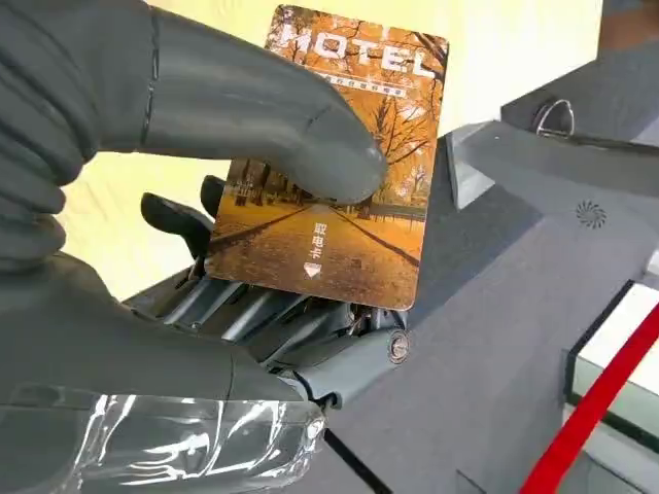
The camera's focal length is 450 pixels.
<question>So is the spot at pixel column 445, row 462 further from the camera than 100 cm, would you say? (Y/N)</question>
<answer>Y</answer>
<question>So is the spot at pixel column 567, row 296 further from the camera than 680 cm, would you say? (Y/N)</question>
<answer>N</answer>
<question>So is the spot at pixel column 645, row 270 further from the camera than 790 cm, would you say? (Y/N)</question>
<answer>N</answer>
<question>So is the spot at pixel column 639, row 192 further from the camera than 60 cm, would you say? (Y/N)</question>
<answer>Y</answer>
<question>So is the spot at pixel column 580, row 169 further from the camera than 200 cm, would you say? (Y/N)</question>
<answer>N</answer>
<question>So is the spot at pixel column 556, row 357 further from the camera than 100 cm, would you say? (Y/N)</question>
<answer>Y</answer>
